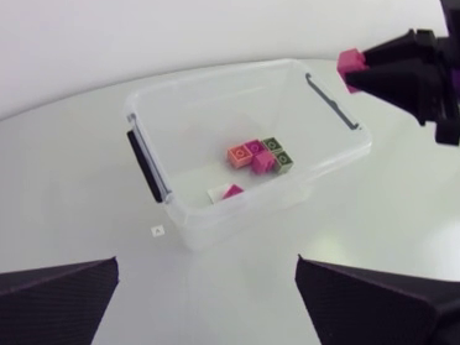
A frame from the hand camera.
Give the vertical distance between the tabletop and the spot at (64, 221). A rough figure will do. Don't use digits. zero centimetres
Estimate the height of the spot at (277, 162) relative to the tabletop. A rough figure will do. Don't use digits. three centimetres
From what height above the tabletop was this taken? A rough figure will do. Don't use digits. forty centimetres
